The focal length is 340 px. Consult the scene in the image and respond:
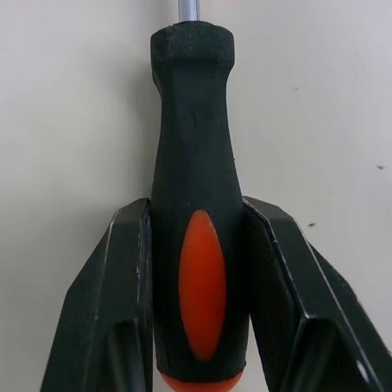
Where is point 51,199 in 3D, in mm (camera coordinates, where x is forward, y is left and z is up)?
(103, 45, -1)

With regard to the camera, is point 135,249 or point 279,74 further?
point 279,74

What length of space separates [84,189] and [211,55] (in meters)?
0.05

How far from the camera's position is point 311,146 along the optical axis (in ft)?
0.36

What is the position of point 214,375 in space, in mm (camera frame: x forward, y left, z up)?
(77, -4, -41)

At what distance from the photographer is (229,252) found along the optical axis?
78mm

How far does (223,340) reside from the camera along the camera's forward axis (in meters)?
0.08

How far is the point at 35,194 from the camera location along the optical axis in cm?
10.3

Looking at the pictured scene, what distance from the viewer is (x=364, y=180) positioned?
0.365 ft

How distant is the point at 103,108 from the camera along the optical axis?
10.3cm

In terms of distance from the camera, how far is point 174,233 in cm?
7.8

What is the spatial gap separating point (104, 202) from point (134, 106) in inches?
1.22

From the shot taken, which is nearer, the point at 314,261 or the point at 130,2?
the point at 314,261

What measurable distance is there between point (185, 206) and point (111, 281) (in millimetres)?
26

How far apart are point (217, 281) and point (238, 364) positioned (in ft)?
0.07

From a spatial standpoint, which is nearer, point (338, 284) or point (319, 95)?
point (338, 284)

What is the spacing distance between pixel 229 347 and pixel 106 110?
7.5 centimetres

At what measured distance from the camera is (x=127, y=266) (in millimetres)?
63

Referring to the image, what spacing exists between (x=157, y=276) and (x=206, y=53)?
56 mm

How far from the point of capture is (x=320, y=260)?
0.07 meters

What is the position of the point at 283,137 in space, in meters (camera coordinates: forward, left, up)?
(0.107, -0.027, 0.018)
